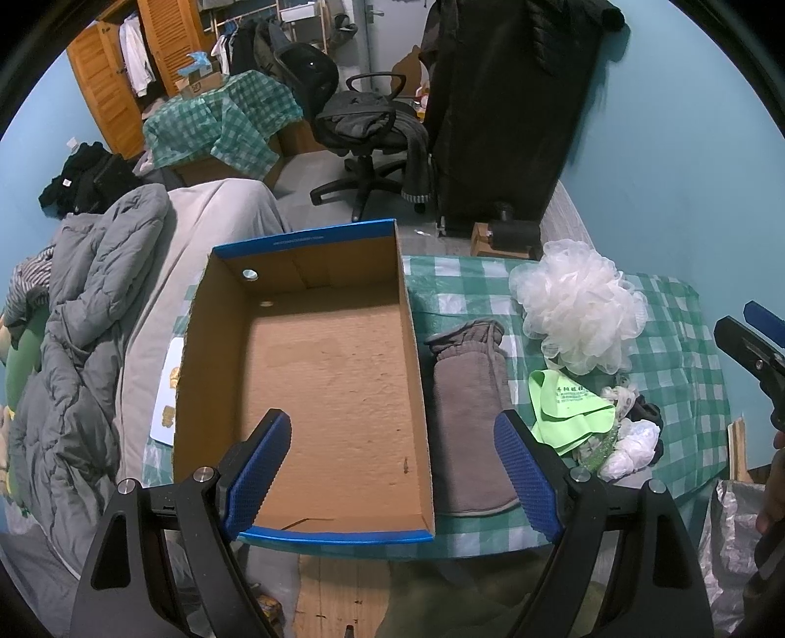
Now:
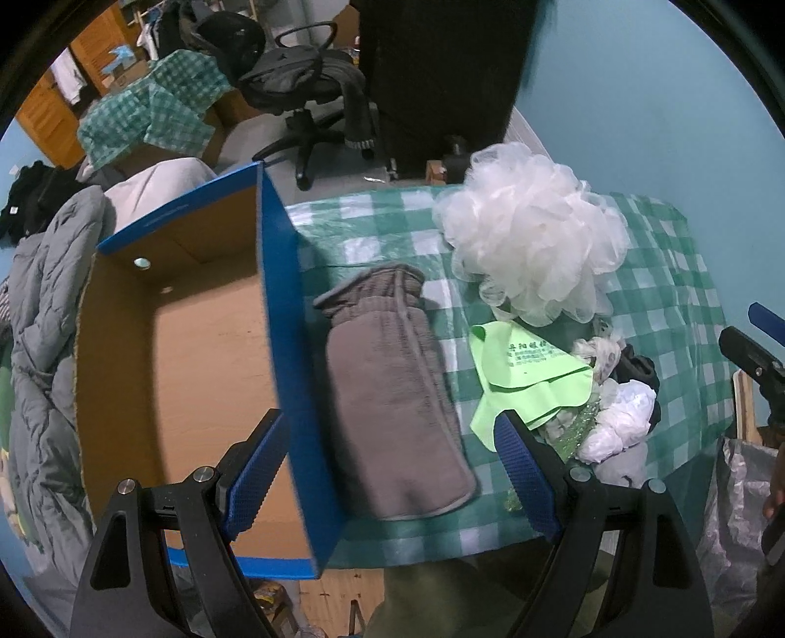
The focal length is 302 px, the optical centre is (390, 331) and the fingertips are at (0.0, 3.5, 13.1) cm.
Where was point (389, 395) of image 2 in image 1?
[481, 413]
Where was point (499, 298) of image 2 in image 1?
[554, 352]
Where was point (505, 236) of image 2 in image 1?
[567, 309]
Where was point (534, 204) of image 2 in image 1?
[590, 290]
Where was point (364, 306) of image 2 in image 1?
[467, 347]
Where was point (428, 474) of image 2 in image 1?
[496, 477]
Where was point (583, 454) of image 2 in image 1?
[603, 471]
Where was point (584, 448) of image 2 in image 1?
[605, 467]
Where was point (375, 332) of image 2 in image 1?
[474, 366]
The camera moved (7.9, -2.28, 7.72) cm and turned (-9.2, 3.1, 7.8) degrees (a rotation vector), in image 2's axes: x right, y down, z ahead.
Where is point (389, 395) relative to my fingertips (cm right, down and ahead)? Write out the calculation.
Same point in image 1: (481, 413)
Lens distortion: too large to triangulate
Depth by eye ≈ 21.2 cm
Right of the camera = (x - centre x) * depth / focal length = (389 - 390) * 21.2 / 302 = -0.1 cm
Down from the camera = (y - centre y) * depth / focal length = (395 - 331) * 21.2 / 302 = 4.5 cm
Offset = (right, down, depth) - fingertips = (-0.1, 4.5, 21.2) - (0.0, 3.5, 13.1) = (-0.1, 1.0, 8.1) cm
Between the fingers? no
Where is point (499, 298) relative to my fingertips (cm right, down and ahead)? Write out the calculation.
Same point in image 1: (554, 352)
Lens distortion: too large to triangulate
Depth by eye ≈ 24.2 cm
Right of the camera ≈ 9.1 cm
Down from the camera ≈ -2.8 cm
Offset = (right, down, depth) - fingertips = (9.1, -2.8, 24.2) - (0.0, 3.5, 13.1) = (9.1, -6.3, 11.1) cm
Between the fingers? no
